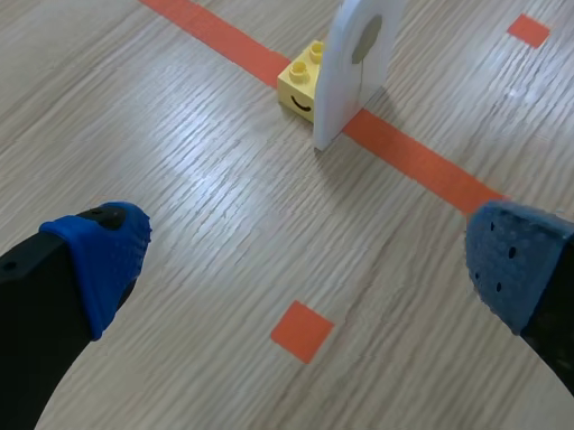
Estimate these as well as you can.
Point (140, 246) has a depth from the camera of 108mm.
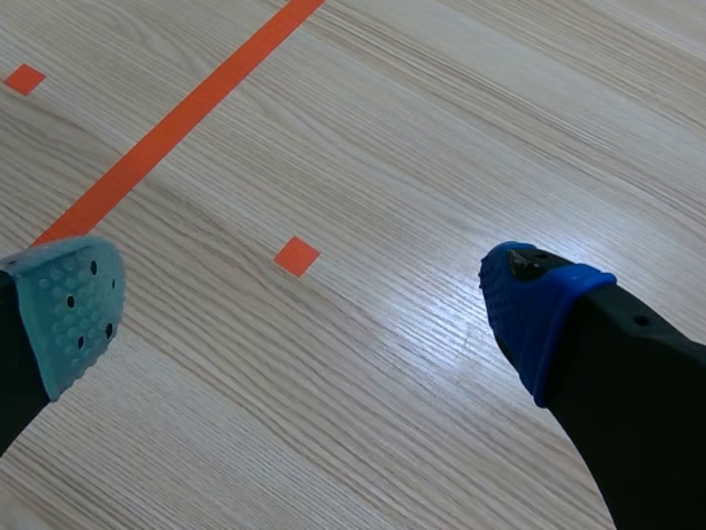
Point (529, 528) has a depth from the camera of 252mm.
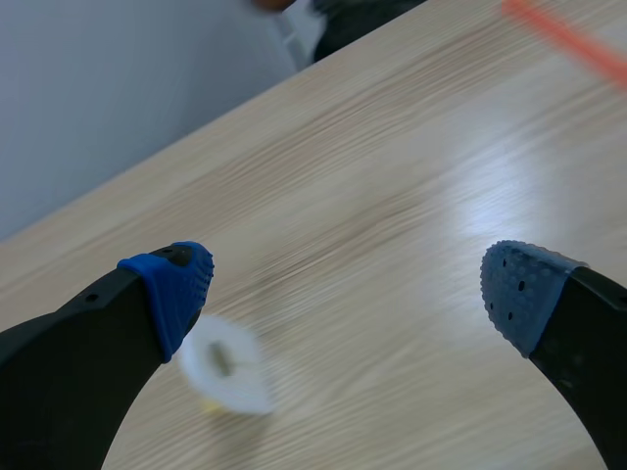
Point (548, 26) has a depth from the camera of 332mm.
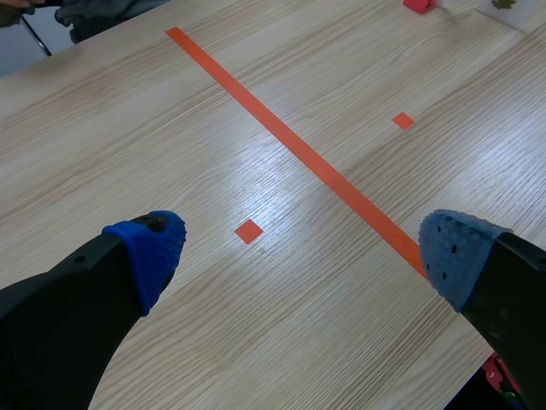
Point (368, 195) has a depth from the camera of 326mm.
